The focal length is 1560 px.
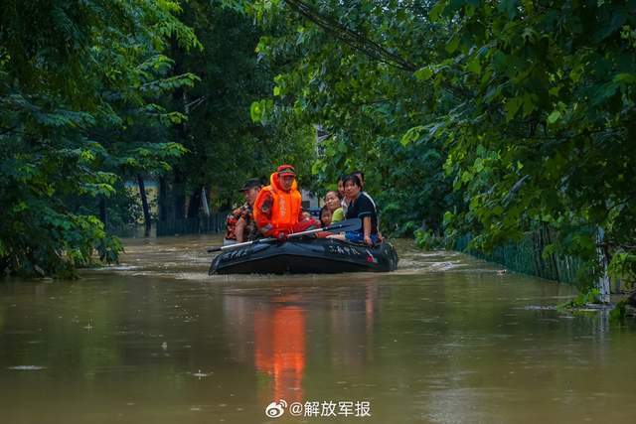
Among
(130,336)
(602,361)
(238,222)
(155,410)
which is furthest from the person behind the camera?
(238,222)

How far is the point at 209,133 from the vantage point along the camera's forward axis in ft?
201

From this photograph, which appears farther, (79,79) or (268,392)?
(79,79)

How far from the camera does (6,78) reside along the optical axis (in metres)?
21.9

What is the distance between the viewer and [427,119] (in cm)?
2444

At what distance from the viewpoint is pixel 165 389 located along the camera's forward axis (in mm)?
11453

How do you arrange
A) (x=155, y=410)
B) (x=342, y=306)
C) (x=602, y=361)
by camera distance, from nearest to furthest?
(x=155, y=410), (x=602, y=361), (x=342, y=306)

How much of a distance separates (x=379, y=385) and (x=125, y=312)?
8.30m

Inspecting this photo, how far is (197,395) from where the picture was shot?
11102 mm

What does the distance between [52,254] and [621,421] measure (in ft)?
61.9

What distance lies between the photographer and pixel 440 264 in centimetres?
3256

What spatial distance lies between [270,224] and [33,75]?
42.2 ft

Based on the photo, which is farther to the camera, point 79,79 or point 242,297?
point 242,297

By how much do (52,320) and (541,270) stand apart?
9690mm

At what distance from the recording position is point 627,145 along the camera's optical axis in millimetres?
13531

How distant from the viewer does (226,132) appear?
201ft

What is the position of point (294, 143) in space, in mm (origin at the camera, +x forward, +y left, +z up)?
(71750, 1075, 3157)

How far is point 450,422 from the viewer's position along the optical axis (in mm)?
9734

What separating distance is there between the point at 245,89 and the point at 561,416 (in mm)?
49444

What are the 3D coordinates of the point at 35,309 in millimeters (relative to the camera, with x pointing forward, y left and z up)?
(20156, 3657, -1260)

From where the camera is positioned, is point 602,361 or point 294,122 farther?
point 294,122

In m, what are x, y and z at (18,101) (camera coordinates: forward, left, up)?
(23.89, 4.59, 1.69)

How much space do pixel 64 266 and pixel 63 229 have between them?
0.98m
